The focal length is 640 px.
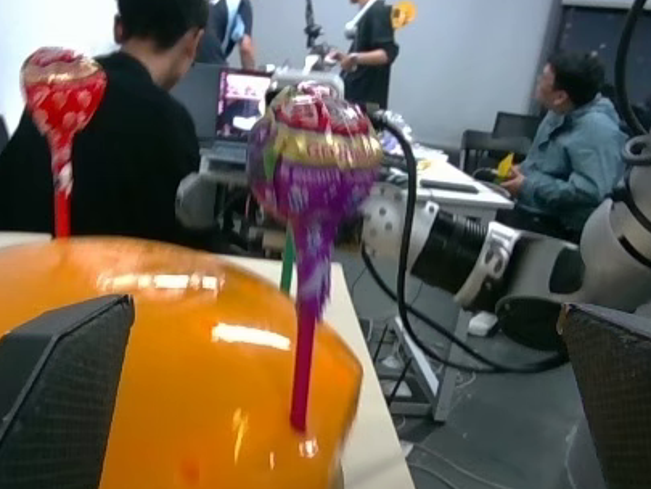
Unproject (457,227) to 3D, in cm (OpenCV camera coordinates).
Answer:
(9.1, -1.1, 44.7)

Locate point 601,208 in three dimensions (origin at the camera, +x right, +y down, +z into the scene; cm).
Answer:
(17.9, -2.3, 41.7)

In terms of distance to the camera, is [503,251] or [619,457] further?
[503,251]

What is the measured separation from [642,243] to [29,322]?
1.219 ft

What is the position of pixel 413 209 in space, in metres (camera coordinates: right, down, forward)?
(0.059, -0.023, 0.434)

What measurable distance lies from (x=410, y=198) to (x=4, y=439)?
0.38 meters

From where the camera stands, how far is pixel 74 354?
76 mm

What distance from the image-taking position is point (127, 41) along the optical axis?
3.382ft

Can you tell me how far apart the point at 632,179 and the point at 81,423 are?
1.238ft

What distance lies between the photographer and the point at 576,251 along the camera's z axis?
42.8 cm

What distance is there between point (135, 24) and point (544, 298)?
0.84 m

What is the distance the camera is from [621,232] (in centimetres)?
38.9

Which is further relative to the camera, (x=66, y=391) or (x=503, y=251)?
(x=503, y=251)

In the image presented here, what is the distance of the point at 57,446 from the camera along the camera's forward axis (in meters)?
0.07

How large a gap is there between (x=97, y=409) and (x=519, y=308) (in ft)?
1.27

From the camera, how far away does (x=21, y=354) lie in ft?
0.23

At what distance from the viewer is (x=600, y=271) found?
0.41 m

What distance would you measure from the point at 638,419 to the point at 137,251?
0.13 m

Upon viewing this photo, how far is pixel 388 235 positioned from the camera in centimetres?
44.3

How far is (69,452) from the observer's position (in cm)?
7.3
